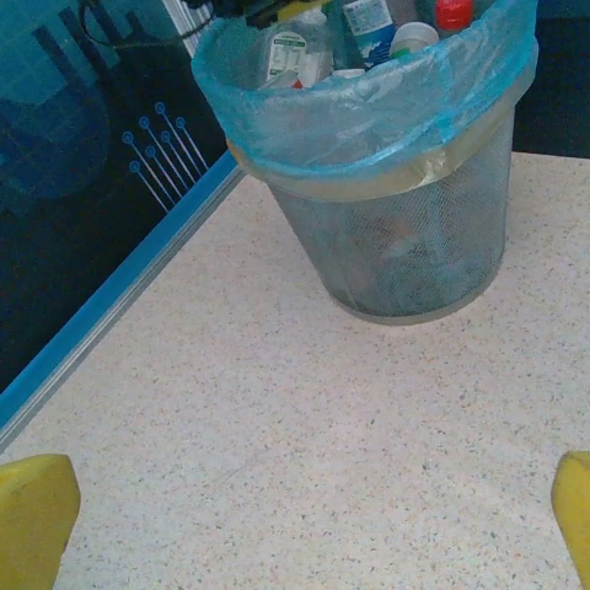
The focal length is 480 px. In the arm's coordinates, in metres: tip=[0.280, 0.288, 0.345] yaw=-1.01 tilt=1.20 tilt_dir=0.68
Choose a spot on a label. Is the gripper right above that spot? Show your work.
Label: pixel (289, 46)
Spot straight below the gripper: below the image
Error right in the image: about -0.038 m
Error up in the image: about 0.416 m
Image right, in the arm's axes = (cos(yaw), sin(yaw)) = (cos(-1.01), sin(-1.01)) = (0.532, -0.847)
Image up, in the arm's axes = (-sin(yaw), cos(yaw)) = (0.847, 0.532)
Move = error right * image right + error up * image up = -0.038 * (0.532, -0.847) + 0.416 * (0.847, 0.532) = (0.332, 0.253) m
New position = tip + move = (0.280, 0.288) + (0.332, 0.253) = (0.612, 0.541) m
Length of the move = sqrt(0.332^2 + 0.253^2) = 0.417 m
Lined up (within 0.02 m)? 0.417 >= 0.02, so no
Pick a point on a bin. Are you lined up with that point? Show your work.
Bin: pixel (387, 181)
Spot straight below the gripper: below the image
Error right in the image: about 0.021 m
Error up in the image: about 0.237 m
Image right, in the arm's axes = (cos(yaw), sin(yaw)) = (cos(-1.01), sin(-1.01)) = (0.532, -0.847)
Image up, in the arm's axes = (-sin(yaw), cos(yaw)) = (0.847, 0.532)
Move = error right * image right + error up * image up = 0.021 * (0.532, -0.847) + 0.237 * (0.847, 0.532) = (0.212, 0.108) m
New position = tip + move = (0.280, 0.288) + (0.212, 0.108) = (0.492, 0.396) m
Length of the move = sqrt(0.212^2 + 0.108^2) = 0.238 m
Lined up (within 0.02 m)? 0.238 >= 0.02, so no
